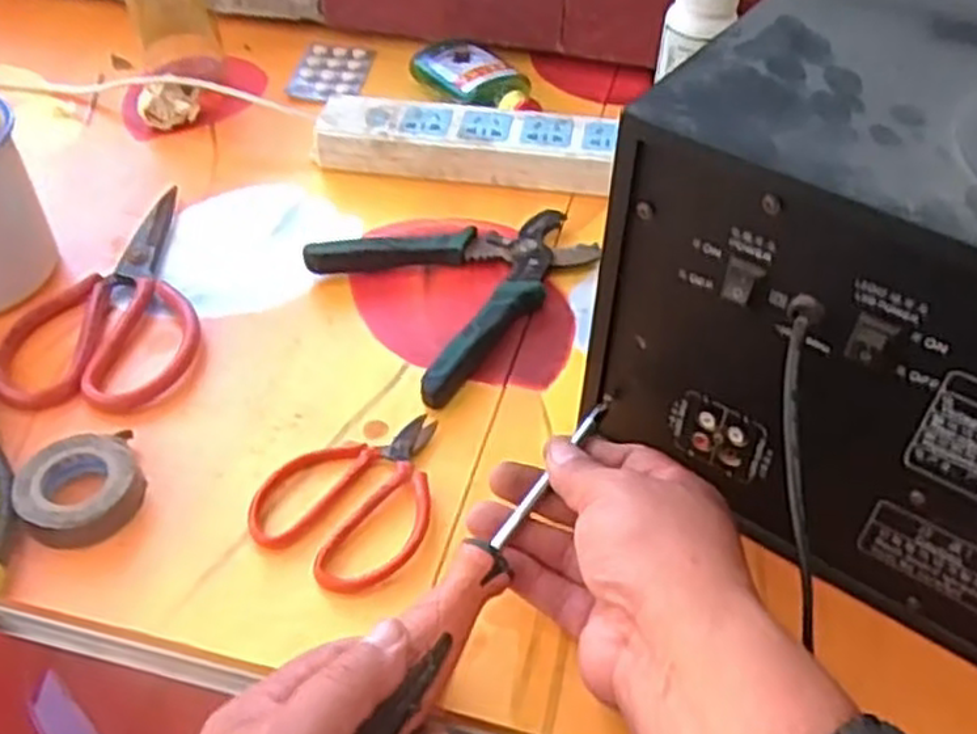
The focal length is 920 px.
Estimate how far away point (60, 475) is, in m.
0.427
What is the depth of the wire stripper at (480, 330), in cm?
55.1
